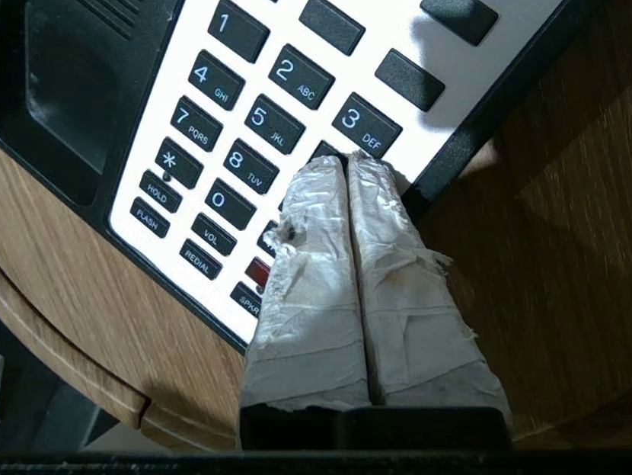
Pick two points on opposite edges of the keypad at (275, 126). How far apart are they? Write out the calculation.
Real span ≈ 1.5 cm
Opposite edges: (251, 108), (297, 142)
Span in pixels = √((297 − 251)² + (142 − 108)²) = 57 px
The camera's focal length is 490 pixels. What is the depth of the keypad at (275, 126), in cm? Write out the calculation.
Distance = focal length × real span ÷ span in pixels = 490 × 1.5 ÷ 57 = 12.9 cm
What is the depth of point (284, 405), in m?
0.071
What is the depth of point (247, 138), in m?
0.130
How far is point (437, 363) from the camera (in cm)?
7.6
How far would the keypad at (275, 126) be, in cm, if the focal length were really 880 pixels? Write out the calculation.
Distance = focal length × real span ÷ span in pixels = 880 × 1.5 ÷ 57 = 23.2 cm
